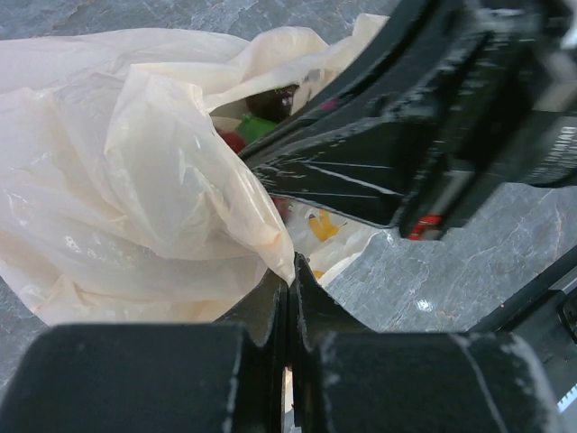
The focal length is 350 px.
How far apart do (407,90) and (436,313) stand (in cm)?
36.1

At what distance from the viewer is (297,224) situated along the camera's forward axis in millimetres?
358

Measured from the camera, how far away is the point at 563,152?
12.8 centimetres

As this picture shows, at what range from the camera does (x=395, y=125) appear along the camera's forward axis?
0.137 m

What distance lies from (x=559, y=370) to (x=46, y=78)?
2.123 feet

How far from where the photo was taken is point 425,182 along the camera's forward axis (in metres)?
0.143

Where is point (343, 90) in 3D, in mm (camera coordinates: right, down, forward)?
(20, -51, 141)

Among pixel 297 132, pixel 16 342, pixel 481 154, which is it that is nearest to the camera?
pixel 481 154

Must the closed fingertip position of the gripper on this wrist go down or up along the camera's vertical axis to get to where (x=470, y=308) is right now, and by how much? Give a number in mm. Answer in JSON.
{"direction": "down", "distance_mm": 94}

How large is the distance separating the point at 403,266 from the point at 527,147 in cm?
30.2

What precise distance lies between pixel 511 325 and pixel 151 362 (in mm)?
530

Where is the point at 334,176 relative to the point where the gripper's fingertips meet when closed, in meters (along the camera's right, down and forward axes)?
(0.020, -0.037, 0.011)

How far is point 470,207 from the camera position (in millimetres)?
143

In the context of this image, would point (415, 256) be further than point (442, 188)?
Yes

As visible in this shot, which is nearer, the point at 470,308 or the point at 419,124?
the point at 419,124

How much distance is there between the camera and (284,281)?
0.370 ft

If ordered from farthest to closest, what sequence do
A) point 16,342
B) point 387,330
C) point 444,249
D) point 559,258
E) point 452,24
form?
point 559,258 > point 444,249 > point 387,330 > point 16,342 > point 452,24

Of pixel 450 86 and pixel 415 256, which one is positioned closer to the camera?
pixel 450 86

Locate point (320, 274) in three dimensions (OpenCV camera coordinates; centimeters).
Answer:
(2.4, 5.0, 30.9)

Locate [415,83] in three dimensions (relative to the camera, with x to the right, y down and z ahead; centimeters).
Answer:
(4.0, -4.4, 11.4)

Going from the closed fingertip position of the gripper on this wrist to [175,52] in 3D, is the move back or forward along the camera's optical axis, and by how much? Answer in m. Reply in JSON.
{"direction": "forward", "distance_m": 0.135}

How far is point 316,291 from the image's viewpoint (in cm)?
10.4

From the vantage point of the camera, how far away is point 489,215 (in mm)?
462

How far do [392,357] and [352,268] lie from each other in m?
0.363

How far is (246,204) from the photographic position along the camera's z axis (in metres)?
0.132

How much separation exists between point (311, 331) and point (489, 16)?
0.095 meters

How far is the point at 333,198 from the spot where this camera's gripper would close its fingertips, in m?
0.041
